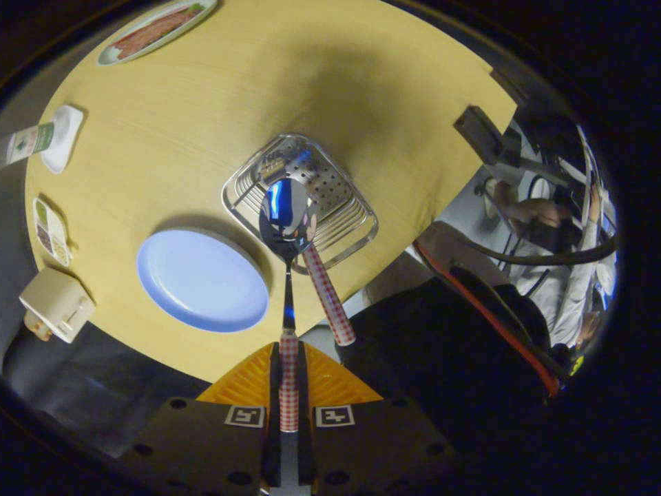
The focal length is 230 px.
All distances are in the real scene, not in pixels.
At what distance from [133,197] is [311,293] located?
0.30m

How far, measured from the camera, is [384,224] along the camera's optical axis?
0.882ft

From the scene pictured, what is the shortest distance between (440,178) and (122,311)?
2.138ft

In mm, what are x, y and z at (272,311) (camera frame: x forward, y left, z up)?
(336, 90, -115)

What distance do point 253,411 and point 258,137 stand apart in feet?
0.82

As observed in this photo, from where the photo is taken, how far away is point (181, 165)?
20.0cm

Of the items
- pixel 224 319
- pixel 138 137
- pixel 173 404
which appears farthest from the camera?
pixel 224 319

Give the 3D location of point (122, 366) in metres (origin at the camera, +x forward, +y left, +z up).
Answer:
(0.545, 0.914, -0.622)

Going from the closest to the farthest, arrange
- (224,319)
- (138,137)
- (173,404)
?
(173,404) → (138,137) → (224,319)

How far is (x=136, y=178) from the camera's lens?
0.19m

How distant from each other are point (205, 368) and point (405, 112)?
2.433 feet

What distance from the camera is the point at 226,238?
23.4cm

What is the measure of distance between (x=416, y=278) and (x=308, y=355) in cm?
37.9

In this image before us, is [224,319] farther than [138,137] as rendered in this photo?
Yes

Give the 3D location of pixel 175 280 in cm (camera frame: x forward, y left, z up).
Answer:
(27.7, 22.9, -5.5)

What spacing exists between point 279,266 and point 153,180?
21.2 cm

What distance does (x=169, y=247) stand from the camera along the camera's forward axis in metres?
0.24

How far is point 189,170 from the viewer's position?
205 millimetres

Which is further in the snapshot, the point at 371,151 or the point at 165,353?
the point at 165,353

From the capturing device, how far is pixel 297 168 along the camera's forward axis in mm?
221

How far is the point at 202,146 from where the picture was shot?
0.632ft

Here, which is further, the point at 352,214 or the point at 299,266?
the point at 299,266

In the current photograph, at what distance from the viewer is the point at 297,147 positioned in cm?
20.8
